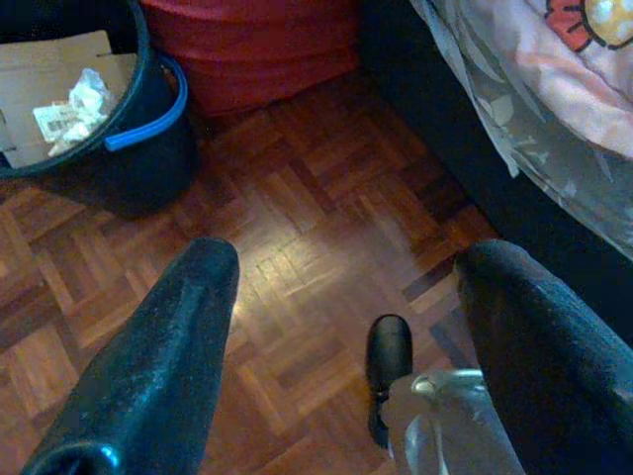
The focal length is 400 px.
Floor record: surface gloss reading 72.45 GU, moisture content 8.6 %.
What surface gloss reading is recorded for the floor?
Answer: 72.45 GU
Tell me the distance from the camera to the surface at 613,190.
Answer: 38.3 cm
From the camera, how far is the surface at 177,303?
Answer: 6.8 cm
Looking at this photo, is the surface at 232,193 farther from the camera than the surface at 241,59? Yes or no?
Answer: yes
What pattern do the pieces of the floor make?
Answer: The wooden pieces are laid in a zigzag, herringbone-like pattern.
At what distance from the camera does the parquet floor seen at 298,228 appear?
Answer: 71.1 cm
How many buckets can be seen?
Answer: One bucket.
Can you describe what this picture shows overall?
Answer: The camera looks down at a brown wooden floor, with two dark gripper fingers reaching in from the bottom. A dark bucket holding cardboard and crumpled rubbish stands at the upper left, next to something covered in red fabric. On the right is a dark piece of furniture with pale patterned bedding or cloth on it, and a small black object and a clear plastic item are near the bottom.
